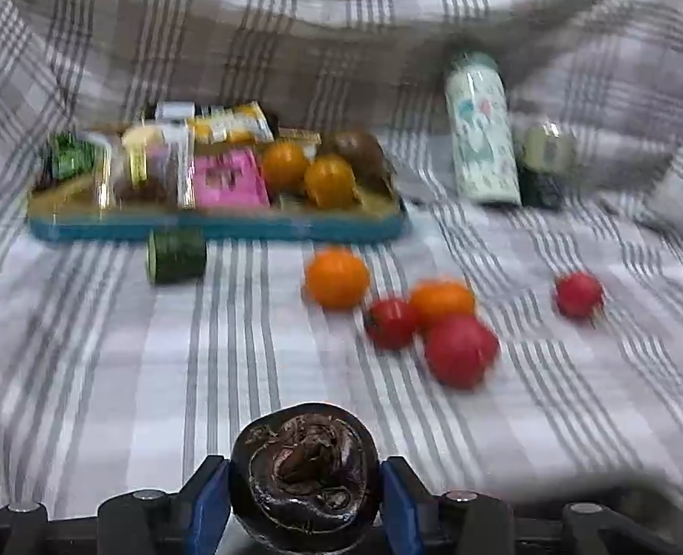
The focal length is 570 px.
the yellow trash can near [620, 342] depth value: not found
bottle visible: true
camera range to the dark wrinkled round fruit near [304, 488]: 13.2 centimeters
